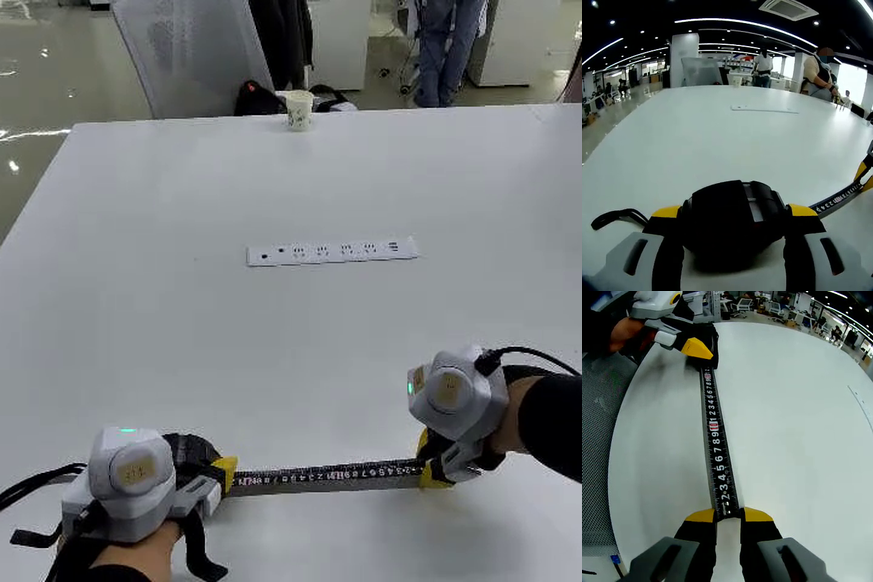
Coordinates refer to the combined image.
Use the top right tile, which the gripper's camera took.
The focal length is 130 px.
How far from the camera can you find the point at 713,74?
1.163 m

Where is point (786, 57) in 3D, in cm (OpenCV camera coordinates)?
(284.8, -447.9, 489.0)

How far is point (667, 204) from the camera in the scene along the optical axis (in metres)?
0.153

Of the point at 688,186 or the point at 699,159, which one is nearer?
the point at 688,186

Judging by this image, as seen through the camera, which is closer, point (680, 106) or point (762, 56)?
point (680, 106)

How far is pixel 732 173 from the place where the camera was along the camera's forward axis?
210 millimetres

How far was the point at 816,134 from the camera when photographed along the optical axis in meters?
0.348

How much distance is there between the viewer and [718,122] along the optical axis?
1.210 ft

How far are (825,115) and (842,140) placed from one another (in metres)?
0.310

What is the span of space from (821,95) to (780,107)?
1063 millimetres

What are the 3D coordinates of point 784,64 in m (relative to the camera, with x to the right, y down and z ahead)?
(2.763, -4.123, 5.079)

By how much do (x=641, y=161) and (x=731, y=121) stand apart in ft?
0.876

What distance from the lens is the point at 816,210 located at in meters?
0.135

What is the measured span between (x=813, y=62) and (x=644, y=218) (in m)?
1.709

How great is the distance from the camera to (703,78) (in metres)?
1.085

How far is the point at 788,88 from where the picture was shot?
15.522ft

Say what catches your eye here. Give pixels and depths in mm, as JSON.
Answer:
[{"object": "blade", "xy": [838, 199], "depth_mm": 141}, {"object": "case", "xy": [731, 222], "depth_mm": 64}]

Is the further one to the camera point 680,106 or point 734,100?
point 734,100
